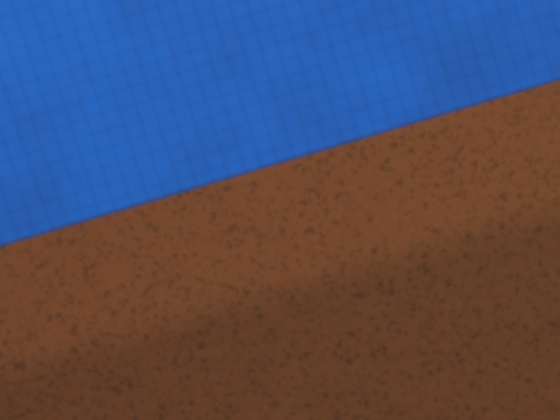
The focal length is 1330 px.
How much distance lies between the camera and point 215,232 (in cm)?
171.8

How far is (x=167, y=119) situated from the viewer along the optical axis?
78.4 cm

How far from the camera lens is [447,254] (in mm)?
1700

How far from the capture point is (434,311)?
5.610 feet
